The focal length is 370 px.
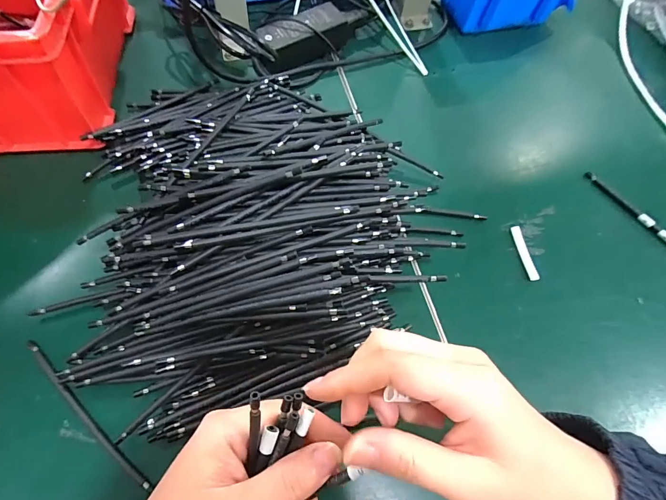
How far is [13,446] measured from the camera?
24.9cm

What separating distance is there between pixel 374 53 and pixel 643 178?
33.9 centimetres

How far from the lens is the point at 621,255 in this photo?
0.380 meters

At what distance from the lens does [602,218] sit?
15.70 inches

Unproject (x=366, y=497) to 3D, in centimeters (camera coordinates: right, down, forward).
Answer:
(2.4, 18.6, 27.6)

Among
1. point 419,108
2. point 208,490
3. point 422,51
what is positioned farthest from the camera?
point 422,51

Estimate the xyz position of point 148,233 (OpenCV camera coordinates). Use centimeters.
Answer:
(-14.2, -1.3, 27.2)

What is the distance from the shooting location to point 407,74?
486mm

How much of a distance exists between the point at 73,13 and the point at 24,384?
32.7 cm

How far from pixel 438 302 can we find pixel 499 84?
0.304 meters

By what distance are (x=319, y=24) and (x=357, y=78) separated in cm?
7.6

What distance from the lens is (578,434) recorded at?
0.219 metres

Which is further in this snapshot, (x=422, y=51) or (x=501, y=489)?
(x=422, y=51)

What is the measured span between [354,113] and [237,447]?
0.339 m

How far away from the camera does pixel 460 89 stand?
18.83 inches

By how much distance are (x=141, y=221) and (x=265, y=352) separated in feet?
0.472

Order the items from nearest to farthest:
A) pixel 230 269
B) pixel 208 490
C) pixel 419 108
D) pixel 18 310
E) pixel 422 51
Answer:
1. pixel 208 490
2. pixel 230 269
3. pixel 18 310
4. pixel 419 108
5. pixel 422 51

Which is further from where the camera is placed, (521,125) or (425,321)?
(521,125)

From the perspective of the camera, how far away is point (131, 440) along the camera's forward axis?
0.846 feet

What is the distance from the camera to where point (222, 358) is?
266 millimetres

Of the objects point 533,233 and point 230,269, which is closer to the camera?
point 230,269

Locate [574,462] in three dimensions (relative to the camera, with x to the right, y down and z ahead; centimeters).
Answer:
(11.8, 10.6, 19.4)

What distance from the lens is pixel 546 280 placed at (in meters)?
0.364
